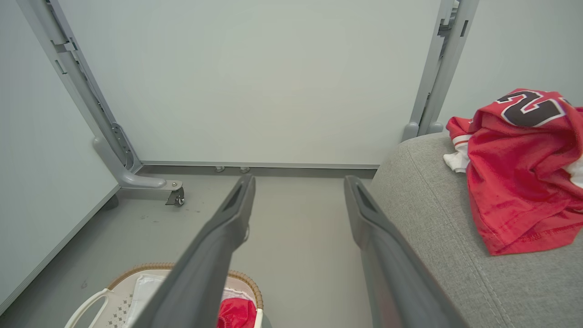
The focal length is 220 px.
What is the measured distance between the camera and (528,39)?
1.633 feet

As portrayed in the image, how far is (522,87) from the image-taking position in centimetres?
56.0

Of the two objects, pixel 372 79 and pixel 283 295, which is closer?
pixel 283 295

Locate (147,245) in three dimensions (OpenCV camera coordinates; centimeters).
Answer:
(-41.3, 23.9, 63.1)

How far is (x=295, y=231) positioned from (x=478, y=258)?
47.5 centimetres

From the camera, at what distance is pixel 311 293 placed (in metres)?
0.506

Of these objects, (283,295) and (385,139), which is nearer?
(283,295)

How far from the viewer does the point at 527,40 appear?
0.499 m

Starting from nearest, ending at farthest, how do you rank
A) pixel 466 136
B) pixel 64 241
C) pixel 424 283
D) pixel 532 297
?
pixel 424 283 < pixel 532 297 < pixel 466 136 < pixel 64 241

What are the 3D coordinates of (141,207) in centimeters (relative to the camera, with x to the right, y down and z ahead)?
(-51.4, 15.3, 75.3)

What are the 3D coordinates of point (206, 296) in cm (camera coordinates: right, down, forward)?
(-2.3, 3.7, 6.1)

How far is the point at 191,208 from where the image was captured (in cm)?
73.7

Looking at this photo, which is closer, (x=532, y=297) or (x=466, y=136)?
(x=532, y=297)

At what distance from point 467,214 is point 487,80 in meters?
0.518

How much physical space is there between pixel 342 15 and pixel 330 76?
0.469ft

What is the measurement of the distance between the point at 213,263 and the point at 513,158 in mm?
320

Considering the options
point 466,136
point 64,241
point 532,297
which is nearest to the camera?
point 532,297

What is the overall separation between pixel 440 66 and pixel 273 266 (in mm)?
673

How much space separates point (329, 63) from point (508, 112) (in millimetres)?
427

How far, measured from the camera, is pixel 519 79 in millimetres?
551

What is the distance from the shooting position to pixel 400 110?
2.089ft

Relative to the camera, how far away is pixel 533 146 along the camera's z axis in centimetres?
22.4

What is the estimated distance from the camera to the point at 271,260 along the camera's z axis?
0.576 m
